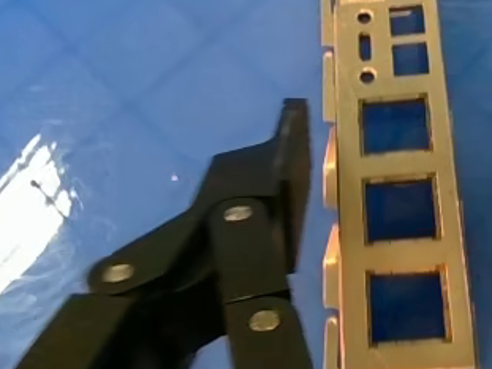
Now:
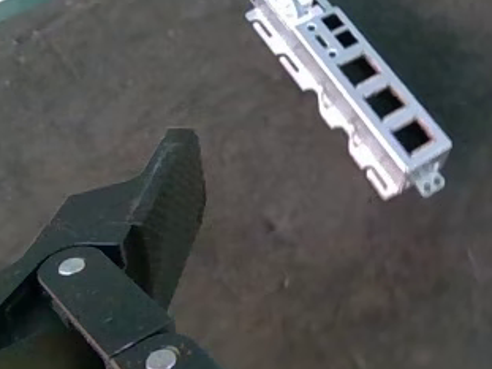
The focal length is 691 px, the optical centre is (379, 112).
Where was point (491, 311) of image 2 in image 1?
out of view
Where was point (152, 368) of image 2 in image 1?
on the gripper
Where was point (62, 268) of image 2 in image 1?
on the gripper
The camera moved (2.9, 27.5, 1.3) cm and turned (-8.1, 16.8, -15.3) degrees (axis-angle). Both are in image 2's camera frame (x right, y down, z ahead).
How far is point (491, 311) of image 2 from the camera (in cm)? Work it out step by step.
Same point in image 1: out of view, so can't triangulate
Estimated depth ≈ 25.1 cm
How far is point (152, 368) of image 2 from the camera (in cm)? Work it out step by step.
Same point in image 1: it moves with the camera, so can't triangulate
Estimated depth ≈ 8.4 cm
